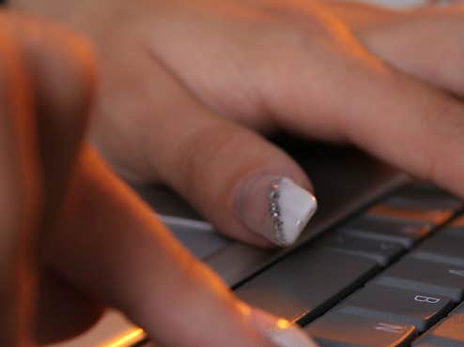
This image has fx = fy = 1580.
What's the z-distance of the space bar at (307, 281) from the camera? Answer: 24 cm
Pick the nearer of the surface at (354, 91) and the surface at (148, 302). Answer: the surface at (148, 302)
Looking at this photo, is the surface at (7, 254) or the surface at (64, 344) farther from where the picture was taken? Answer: the surface at (64, 344)
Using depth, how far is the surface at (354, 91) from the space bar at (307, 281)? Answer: 6 cm
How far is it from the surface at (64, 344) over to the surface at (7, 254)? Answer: 4 cm
